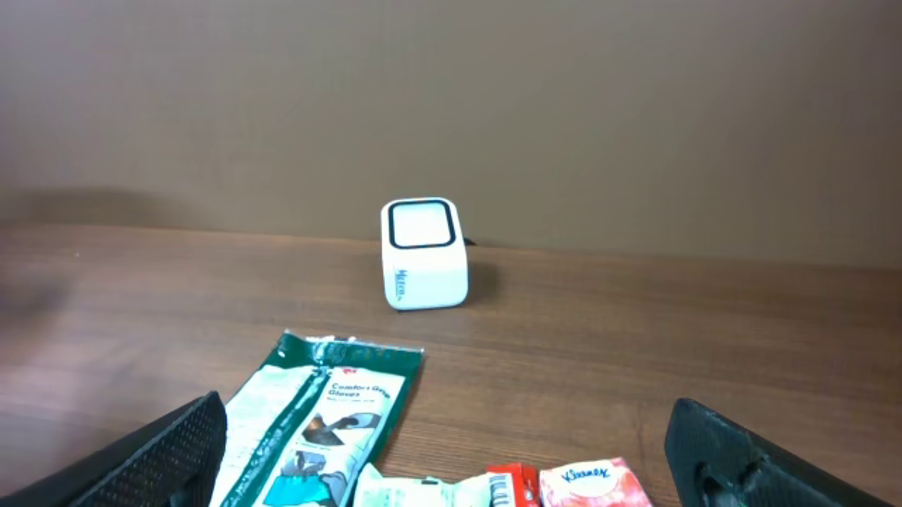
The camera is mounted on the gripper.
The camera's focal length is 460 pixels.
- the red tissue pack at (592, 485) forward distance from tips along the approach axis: 12 cm
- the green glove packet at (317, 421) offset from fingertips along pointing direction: 18 cm
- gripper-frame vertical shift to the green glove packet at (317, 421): Down by 18 cm
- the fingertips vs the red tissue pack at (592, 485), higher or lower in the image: Higher
